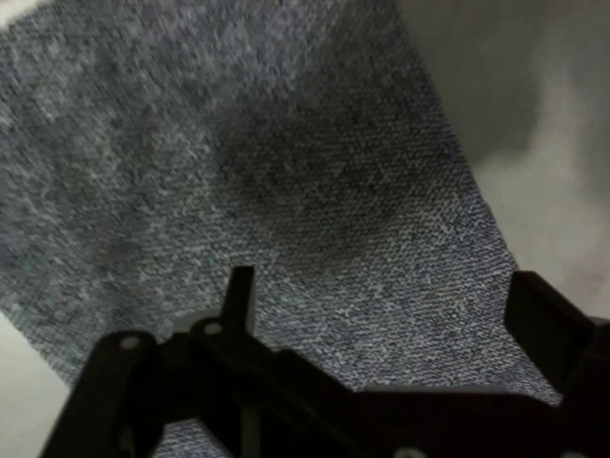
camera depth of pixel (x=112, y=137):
9 inches
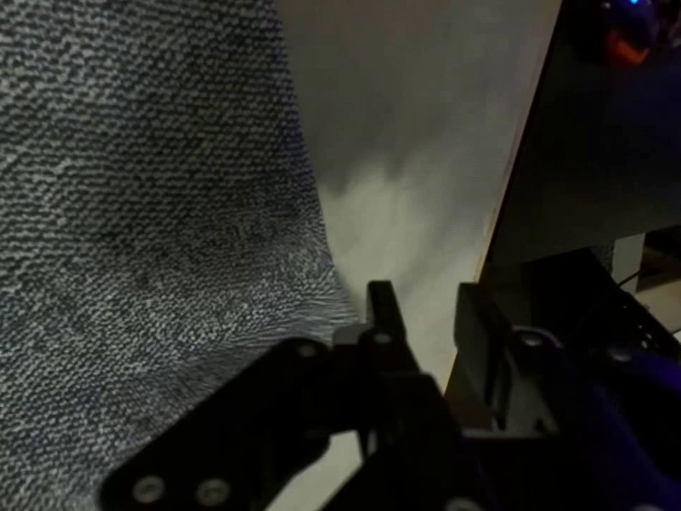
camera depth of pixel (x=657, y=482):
3 inches
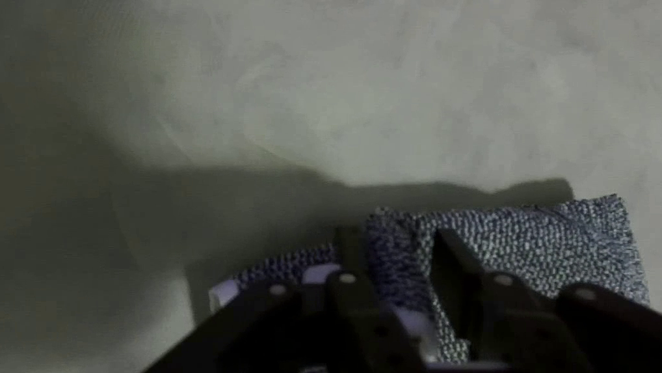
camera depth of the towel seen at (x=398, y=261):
7 inches
